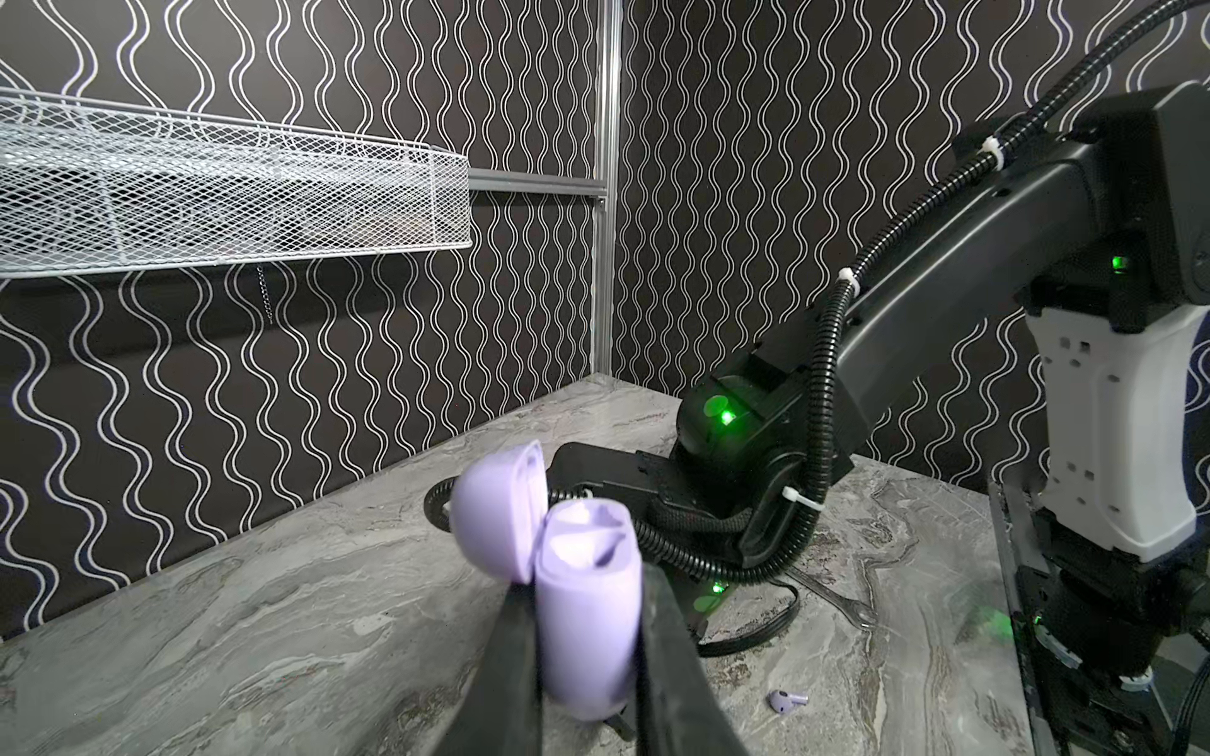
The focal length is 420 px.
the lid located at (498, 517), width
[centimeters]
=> 2.0 cm
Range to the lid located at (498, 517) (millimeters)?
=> 79 mm
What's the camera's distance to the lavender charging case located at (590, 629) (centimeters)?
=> 7.2 cm
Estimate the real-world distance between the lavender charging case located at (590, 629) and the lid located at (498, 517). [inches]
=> 1.0 in
